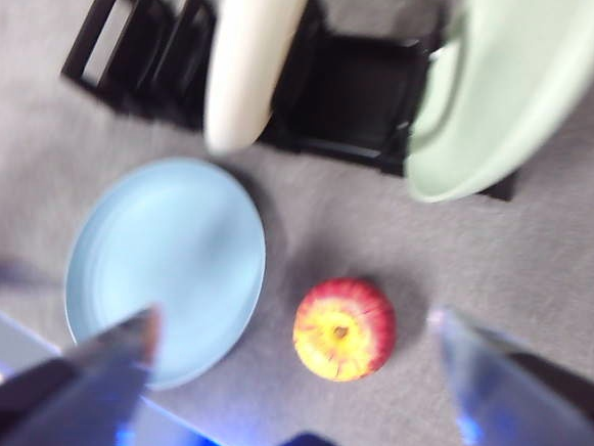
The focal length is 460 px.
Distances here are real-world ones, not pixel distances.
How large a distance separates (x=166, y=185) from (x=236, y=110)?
179 millimetres

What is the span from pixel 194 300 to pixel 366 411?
170 millimetres

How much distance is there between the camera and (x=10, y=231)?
508mm

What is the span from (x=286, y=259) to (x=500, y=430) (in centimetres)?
31.8

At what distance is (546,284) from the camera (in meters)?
0.321

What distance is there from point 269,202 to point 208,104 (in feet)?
0.483

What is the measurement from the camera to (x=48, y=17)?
58.8 centimetres

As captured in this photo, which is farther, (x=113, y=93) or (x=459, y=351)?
(x=113, y=93)

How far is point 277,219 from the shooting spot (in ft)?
1.328

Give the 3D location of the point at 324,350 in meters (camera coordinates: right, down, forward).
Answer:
(0.018, 0.084, 0.302)

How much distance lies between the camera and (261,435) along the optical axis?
1.176ft

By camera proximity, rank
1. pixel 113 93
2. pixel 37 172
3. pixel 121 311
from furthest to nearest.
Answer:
pixel 37 172, pixel 113 93, pixel 121 311

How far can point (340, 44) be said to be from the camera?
0.413 meters

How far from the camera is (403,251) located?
14.20 inches

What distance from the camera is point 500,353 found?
0.081 m

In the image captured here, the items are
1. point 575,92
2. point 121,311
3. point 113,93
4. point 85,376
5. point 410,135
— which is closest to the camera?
point 85,376

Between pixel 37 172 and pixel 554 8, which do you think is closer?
pixel 554 8

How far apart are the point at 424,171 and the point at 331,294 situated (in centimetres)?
11.0

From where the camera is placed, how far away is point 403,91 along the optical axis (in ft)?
1.288

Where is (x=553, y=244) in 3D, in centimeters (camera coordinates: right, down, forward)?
(18.1, 1.6, 32.6)

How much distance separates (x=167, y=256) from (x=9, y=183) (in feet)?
0.800

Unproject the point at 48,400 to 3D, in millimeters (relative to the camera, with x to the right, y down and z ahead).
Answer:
(-33, 24, 62)

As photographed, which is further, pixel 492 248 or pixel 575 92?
pixel 492 248
